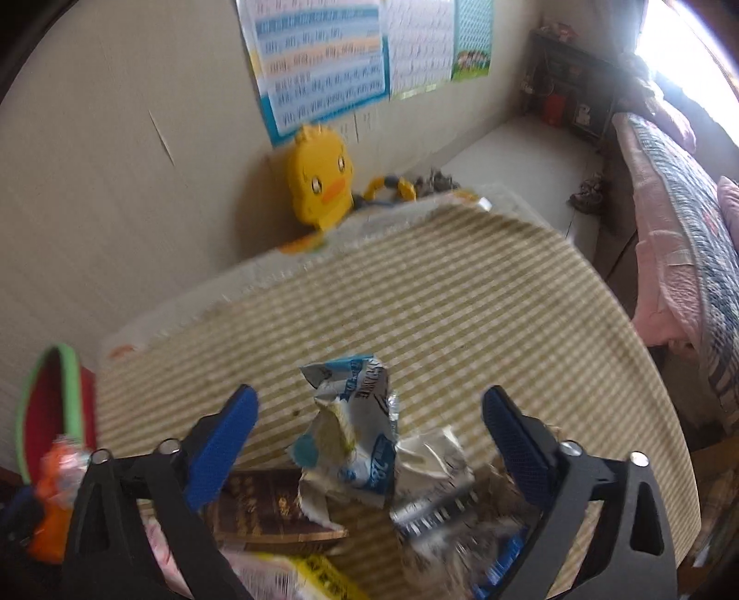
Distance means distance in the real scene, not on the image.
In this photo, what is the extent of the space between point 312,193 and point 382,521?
562mm

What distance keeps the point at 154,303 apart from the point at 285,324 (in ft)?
1.452

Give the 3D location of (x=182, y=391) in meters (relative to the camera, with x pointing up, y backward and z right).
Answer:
(-0.066, -0.188, -0.153)

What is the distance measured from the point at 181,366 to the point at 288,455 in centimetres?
12.2

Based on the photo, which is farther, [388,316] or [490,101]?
[490,101]

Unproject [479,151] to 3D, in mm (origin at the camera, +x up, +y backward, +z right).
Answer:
(795, -1183, 549)

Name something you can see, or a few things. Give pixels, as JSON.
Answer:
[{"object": "bin", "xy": [50, 406]}, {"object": "orange wrapper", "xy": [55, 484]}, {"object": "yellow packet", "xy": [323, 573]}, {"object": "brown wrapper", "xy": [276, 507]}, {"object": "bed", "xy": [683, 258]}]

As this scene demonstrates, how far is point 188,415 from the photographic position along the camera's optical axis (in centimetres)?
17.8

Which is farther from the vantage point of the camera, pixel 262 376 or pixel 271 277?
pixel 271 277

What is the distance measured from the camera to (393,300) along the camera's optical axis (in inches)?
8.70

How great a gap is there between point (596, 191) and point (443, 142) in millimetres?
765

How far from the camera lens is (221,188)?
0.457 metres

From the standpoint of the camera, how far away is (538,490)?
0.058 metres

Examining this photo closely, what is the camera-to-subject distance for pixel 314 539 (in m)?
0.105

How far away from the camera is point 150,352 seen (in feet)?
0.677

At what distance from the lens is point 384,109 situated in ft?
2.161

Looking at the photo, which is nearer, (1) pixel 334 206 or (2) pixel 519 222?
(2) pixel 519 222

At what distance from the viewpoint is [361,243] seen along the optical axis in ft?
0.832
